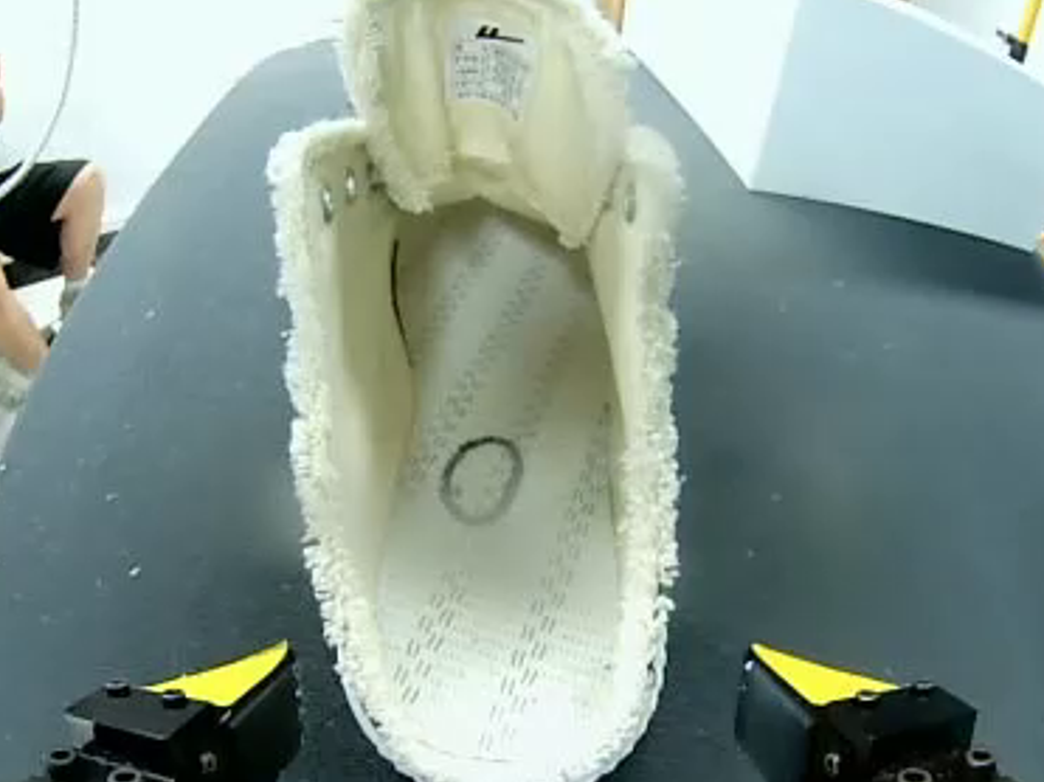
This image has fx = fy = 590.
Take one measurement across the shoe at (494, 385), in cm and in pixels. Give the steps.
Real size: about 7.5 cm
Edges: (293, 402), (672, 371)
Size in pixels = sqrt((672 - 293)^2 + (402 - 371)^2) = 380 px
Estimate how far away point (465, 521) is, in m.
0.158
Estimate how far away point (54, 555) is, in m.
0.155
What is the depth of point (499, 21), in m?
0.126
